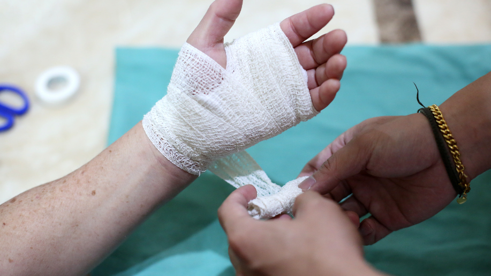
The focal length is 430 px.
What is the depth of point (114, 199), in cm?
30.9
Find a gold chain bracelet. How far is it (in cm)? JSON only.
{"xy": [452, 150], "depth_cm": 27.9}
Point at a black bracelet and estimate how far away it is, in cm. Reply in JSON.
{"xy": [443, 151], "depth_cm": 27.9}
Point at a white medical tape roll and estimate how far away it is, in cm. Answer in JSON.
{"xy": [60, 91], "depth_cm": 43.3}
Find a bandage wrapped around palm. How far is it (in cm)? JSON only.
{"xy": [233, 112], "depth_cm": 28.4}
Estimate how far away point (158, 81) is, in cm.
42.7
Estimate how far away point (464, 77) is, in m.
0.408
